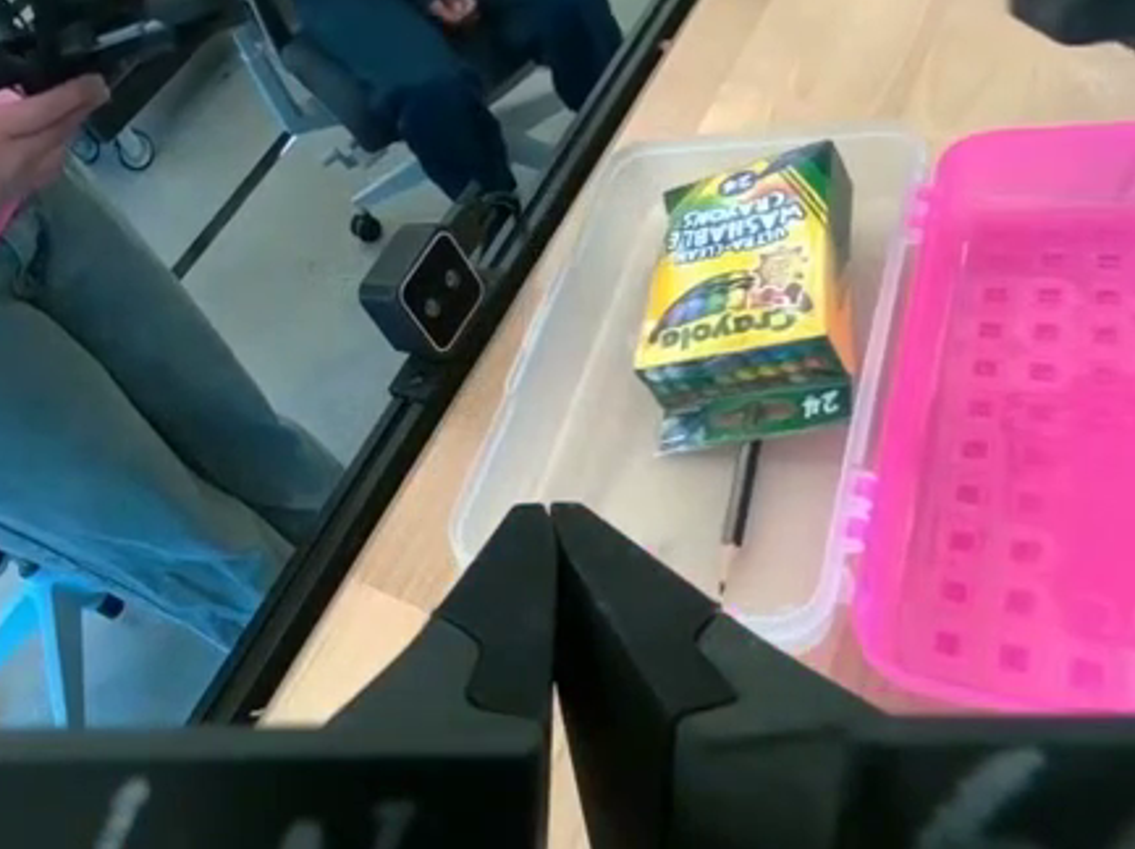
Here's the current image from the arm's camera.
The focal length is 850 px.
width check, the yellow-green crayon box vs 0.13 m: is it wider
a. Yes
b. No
b.
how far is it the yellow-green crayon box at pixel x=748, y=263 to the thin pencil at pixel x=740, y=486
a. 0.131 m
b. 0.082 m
b.
